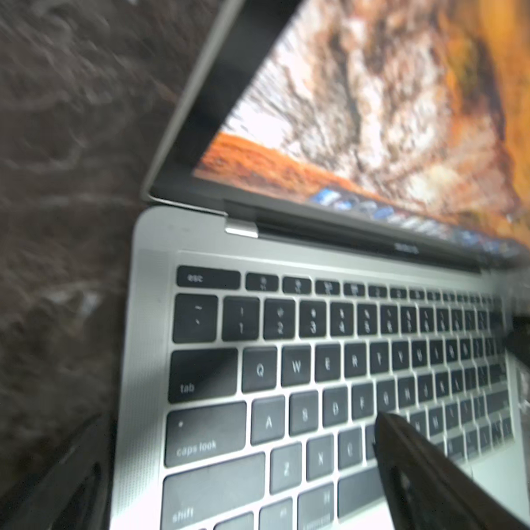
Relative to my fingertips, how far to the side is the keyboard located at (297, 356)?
The horizontal offset in the image from the tool tip to the keyboard is 2.3 centimetres to the right.
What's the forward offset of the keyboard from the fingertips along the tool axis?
The along-axis distance from the fingertips to the keyboard works out to 3.4 centimetres.
